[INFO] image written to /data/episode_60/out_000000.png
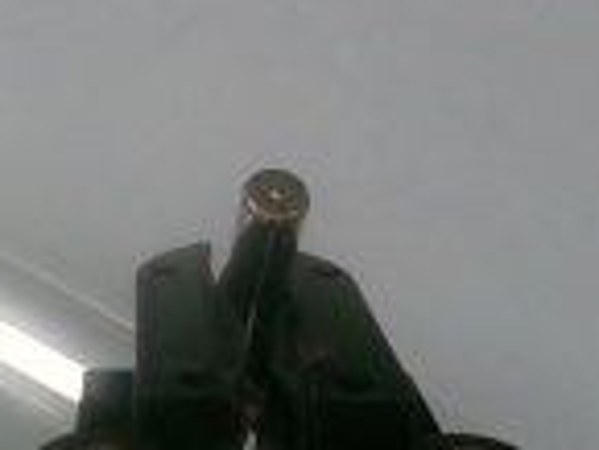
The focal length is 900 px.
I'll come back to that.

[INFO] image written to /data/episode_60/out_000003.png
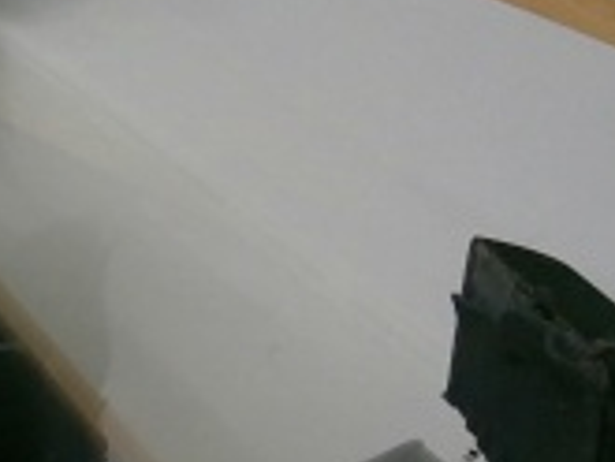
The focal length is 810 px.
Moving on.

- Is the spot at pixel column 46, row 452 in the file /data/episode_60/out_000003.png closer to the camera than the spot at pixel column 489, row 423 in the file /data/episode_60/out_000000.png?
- Yes
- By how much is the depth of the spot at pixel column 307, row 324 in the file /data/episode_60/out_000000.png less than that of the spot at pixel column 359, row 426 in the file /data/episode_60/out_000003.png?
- 10.4 cm
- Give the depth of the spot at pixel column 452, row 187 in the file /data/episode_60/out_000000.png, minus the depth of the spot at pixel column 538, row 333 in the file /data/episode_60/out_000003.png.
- 8.8 cm
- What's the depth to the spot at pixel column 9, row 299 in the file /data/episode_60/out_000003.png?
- Around 21.5 cm
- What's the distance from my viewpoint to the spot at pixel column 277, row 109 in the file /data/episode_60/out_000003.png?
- Around 29.7 cm
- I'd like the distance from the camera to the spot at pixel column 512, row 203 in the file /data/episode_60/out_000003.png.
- Around 26.3 cm
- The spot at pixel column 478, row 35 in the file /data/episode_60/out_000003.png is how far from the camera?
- Around 34.8 cm
